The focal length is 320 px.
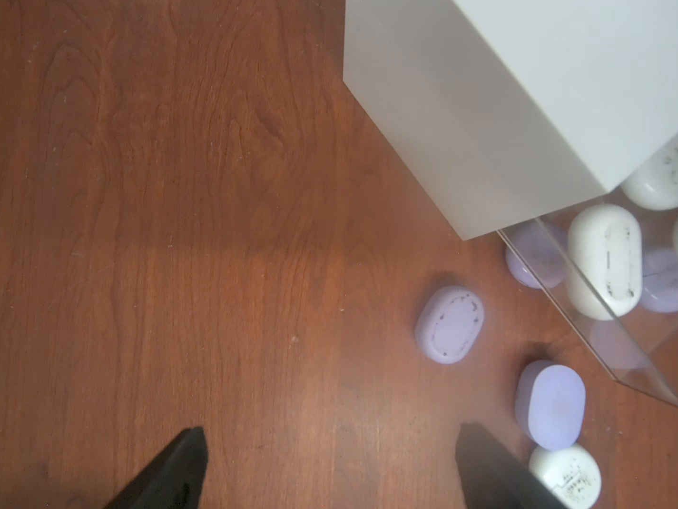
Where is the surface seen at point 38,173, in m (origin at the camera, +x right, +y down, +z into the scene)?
(-0.261, -0.066, 0.272)

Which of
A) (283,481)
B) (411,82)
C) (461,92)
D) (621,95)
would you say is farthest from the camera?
(283,481)

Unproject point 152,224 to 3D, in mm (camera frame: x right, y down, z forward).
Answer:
(-159, -23, 270)

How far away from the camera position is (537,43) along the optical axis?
5.14 inches

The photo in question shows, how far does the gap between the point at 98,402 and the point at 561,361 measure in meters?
0.386

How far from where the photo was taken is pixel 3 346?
0.265 metres

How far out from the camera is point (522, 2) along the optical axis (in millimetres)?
132

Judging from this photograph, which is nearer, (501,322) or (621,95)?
(621,95)

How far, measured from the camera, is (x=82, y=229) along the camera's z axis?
27.0 cm

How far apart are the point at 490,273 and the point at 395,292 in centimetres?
8.2

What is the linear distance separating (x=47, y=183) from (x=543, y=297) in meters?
0.434

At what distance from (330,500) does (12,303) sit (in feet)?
1.011

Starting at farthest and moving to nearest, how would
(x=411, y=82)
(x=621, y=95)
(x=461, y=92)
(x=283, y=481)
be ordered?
1. (x=283, y=481)
2. (x=411, y=82)
3. (x=461, y=92)
4. (x=621, y=95)

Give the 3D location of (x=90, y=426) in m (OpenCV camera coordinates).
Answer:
(-0.206, 0.133, 0.261)

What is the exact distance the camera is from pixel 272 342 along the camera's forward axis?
266mm

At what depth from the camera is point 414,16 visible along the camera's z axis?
6.14 inches

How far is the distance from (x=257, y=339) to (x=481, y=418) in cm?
19.5

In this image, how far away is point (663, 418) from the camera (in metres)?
0.265

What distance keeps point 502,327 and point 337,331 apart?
13.8 cm

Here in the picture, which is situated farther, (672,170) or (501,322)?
(501,322)

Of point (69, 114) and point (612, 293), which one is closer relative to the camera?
point (612, 293)

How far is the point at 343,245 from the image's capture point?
27.1cm

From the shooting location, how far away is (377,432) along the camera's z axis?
0.263 m
